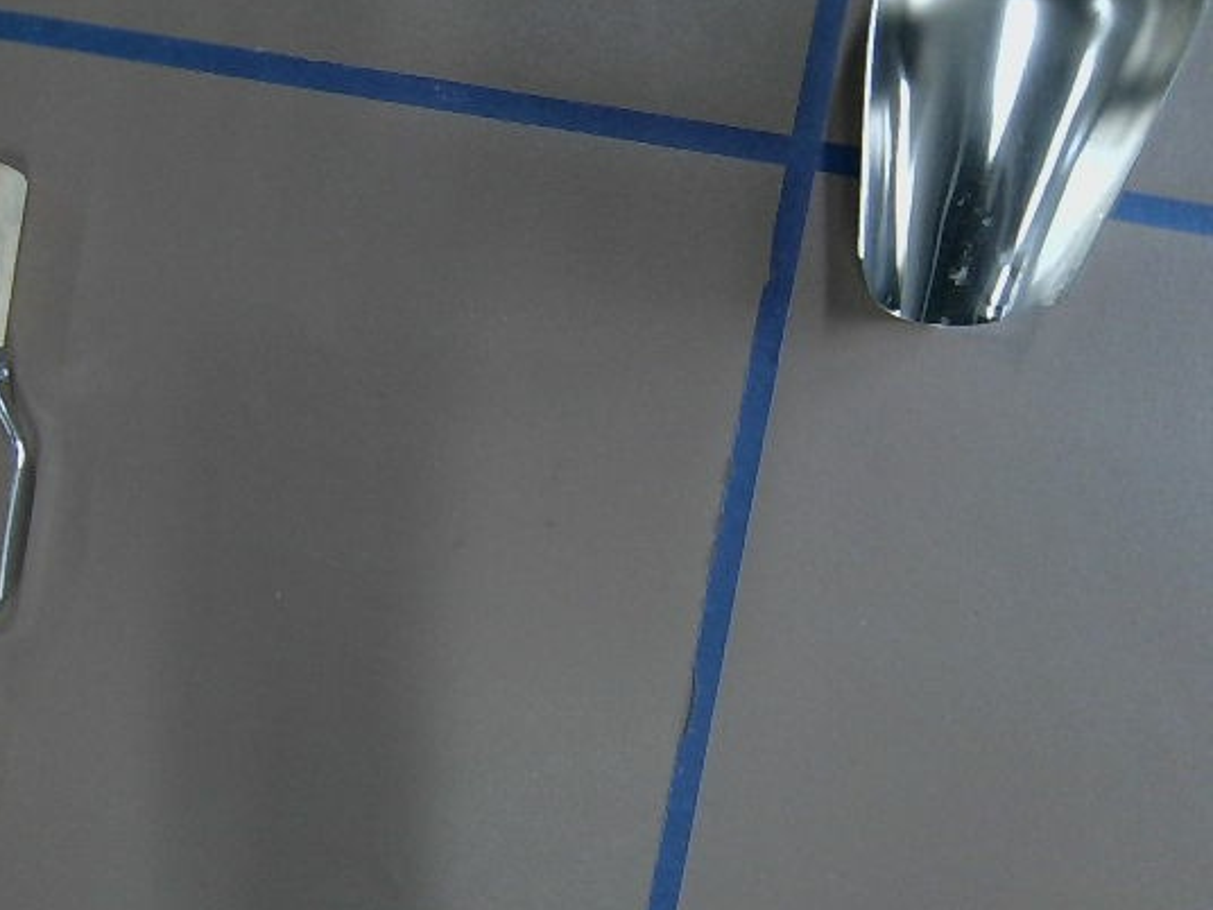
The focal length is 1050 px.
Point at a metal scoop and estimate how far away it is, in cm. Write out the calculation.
Location: (999, 125)
Edge pixels: (861, 140), (1143, 140)
Apparent size = 1143 - 861 = 282 px
True size: about 8.7 cm
Distance from the camera = focal length * true size / apparent size = 1050 * 8.7 / 282 = 32.4 cm
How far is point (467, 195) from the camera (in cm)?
35.8
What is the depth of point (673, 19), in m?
0.35
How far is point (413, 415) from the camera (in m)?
0.36
